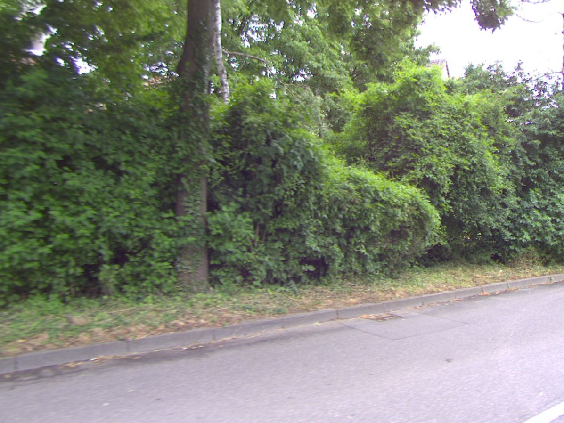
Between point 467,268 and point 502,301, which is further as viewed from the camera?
point 467,268

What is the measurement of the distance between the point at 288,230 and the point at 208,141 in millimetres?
1923

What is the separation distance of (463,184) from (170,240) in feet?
22.5

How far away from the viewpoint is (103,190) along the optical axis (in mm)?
6116

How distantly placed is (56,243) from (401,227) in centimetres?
605

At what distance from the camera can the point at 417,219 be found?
9363mm

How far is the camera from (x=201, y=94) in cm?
677

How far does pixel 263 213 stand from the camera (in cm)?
754

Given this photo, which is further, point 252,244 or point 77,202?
point 252,244

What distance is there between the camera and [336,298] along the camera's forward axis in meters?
7.25

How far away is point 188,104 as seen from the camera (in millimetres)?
6607

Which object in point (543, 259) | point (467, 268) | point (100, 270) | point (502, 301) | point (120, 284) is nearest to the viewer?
point (100, 270)

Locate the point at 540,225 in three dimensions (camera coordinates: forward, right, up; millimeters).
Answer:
(11958, 6988, -370)

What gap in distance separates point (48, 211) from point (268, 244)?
317 centimetres

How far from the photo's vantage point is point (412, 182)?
974cm

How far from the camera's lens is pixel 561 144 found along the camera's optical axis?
12.5 metres

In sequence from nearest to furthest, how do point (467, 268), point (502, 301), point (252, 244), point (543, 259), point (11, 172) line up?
point (11, 172) < point (252, 244) < point (502, 301) < point (467, 268) < point (543, 259)

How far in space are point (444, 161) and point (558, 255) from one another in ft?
18.9

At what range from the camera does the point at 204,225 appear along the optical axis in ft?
22.2

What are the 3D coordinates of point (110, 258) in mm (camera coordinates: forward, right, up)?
(7177, -2530, -674)

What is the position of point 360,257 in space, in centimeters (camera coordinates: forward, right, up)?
(879, 152, -85)

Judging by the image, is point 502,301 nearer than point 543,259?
Yes

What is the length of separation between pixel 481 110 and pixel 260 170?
640 cm
